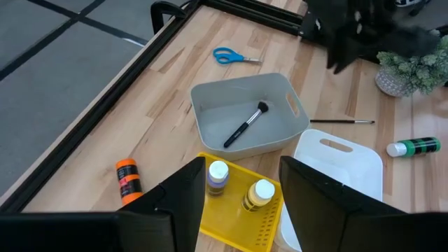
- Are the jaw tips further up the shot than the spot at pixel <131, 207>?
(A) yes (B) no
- A
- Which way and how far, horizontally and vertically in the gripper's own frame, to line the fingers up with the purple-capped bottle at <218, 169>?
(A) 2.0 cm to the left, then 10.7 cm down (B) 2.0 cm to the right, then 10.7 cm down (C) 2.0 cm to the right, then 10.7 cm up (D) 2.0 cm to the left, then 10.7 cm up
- A
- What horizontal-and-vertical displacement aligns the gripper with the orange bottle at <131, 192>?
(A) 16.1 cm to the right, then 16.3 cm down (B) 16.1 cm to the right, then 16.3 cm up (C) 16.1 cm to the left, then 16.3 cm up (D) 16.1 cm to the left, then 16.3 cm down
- D
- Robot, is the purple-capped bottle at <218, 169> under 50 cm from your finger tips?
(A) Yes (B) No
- A
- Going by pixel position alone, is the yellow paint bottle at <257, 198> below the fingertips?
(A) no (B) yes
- B
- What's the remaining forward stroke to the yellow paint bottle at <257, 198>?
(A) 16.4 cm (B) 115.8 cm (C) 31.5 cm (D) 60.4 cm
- A
